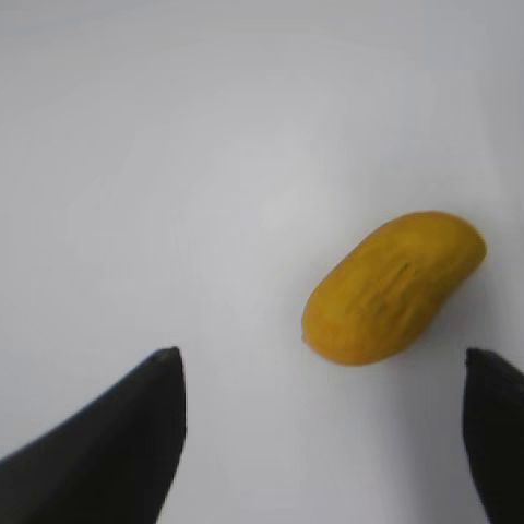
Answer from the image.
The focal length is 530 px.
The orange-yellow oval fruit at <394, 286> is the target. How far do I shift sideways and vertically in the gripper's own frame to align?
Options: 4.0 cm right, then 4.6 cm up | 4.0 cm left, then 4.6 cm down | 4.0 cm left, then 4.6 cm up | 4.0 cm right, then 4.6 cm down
4.0 cm right, then 4.6 cm down
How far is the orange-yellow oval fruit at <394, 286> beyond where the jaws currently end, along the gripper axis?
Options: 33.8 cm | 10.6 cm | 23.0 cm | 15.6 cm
15.6 cm
